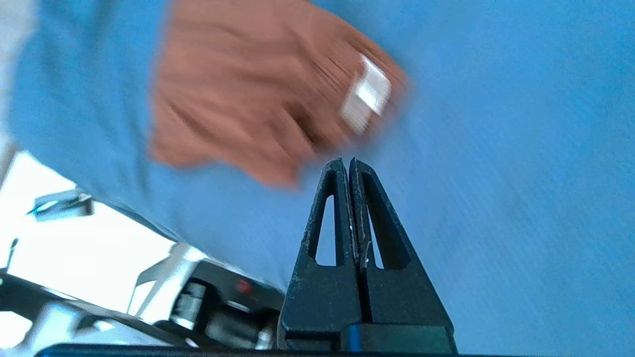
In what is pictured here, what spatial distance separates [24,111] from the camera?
1.607 ft

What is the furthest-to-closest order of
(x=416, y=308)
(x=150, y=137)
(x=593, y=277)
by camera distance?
(x=150, y=137) > (x=593, y=277) > (x=416, y=308)

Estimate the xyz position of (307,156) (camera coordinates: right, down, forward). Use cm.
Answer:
(-1.4, -2.7, 38.3)

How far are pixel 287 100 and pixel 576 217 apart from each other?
324 millimetres

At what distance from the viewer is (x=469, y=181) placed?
341 millimetres

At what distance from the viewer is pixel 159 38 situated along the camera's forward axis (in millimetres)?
447

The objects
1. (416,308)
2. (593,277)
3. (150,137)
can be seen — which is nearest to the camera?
(416,308)

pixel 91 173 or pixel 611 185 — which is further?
pixel 91 173

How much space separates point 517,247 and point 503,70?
0.619ft

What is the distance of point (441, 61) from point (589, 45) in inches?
5.56

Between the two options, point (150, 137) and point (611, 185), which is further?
point (150, 137)

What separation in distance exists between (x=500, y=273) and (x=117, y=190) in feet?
1.59

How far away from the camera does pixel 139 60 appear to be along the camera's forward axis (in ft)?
1.48

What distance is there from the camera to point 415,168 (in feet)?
1.17

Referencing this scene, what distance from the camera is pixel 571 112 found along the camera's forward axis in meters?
0.32

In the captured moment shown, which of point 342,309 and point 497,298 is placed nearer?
point 342,309

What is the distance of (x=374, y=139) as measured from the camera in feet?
1.20

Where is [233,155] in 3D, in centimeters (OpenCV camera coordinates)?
(-10.5, -2.9, 39.2)

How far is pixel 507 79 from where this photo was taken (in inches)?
13.53

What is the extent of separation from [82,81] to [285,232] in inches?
14.79

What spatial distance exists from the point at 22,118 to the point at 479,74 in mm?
651

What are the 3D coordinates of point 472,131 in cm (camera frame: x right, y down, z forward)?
(16.7, -5.3, 34.7)

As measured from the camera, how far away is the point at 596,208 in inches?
12.03
